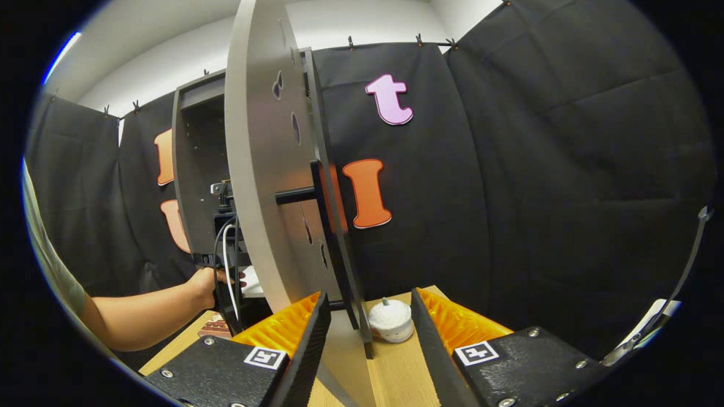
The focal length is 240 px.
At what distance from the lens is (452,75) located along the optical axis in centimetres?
107.9

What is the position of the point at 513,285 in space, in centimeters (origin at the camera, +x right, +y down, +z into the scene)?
(75.1, 48.5, 93.4)

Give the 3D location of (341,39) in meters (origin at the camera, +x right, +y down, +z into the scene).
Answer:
(-0.132, -1.127, 1.098)

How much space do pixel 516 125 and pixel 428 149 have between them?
44.4cm

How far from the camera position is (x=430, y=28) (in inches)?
46.43

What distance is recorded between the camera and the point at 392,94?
0.98 meters

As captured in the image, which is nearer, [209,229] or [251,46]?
[251,46]

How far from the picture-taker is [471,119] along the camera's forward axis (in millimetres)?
1049

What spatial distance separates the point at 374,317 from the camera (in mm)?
595

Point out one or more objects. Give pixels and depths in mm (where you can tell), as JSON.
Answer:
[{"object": "small white lidded jar", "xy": [390, 320], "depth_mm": 572}, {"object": "wooden table", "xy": [401, 386]}, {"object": "dark bar handle", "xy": [327, 210]}, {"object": "door", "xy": [258, 158], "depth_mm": 139}]

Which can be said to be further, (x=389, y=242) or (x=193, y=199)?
(x=389, y=242)

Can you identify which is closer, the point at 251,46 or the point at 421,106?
the point at 251,46

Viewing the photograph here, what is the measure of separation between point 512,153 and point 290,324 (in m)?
1.12

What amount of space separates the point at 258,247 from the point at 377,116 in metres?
0.97

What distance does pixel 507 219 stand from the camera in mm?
963

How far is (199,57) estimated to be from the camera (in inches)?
40.44

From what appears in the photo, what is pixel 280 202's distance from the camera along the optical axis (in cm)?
16.6

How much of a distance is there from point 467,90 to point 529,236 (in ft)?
2.96
